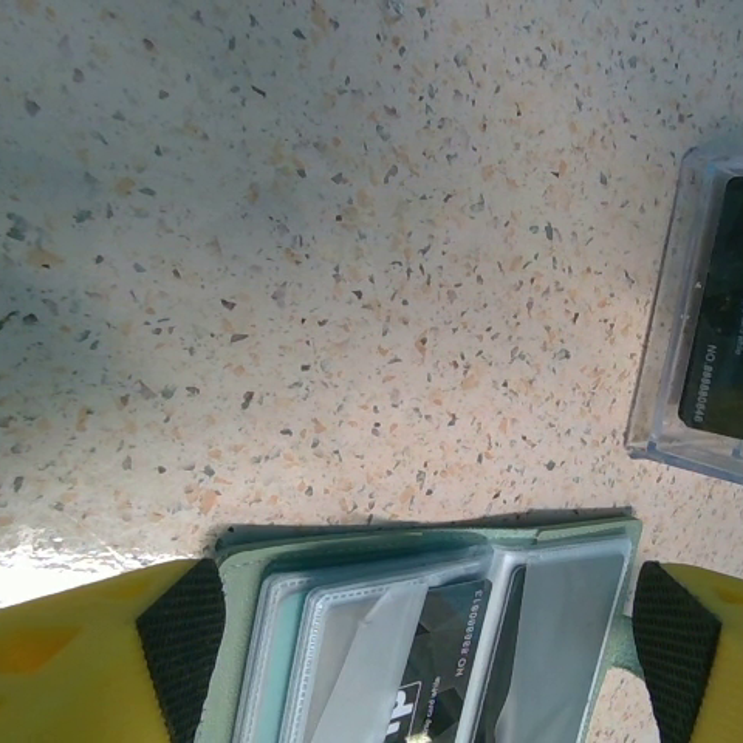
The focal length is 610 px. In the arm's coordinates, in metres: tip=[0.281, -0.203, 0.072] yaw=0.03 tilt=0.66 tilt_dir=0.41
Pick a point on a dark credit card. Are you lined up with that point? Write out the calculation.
Dark credit card: at (448, 630)
Where the gripper would land if it went straight down: (276, 464)
Gap right in the picture ≈ 0.039 m
Gap up in the picture ≈ -0.054 m
Picture right, in the arm's axes = (cos(yaw), sin(yaw)) = (cos(0.03), sin(0.03)) = (1.000, 0.030)
Picture up, in the arm's axes = (-sin(yaw), cos(yaw)) = (-0.030, 1.000)
Move = gap right × picture right + gap up × picture up = 0.039 × (1.000, 0.030) + (-0.054) × (-0.030, 1.000) = (0.041, -0.053) m
Target = tip + move = (0.281, -0.203) + (0.041, -0.053) = (0.322, -0.256) m
Distance to move = √(0.041² + (-0.053)²) = 0.067 m
Lined up (within 0.02 m)? 0.067 ≥ 0.02, so no
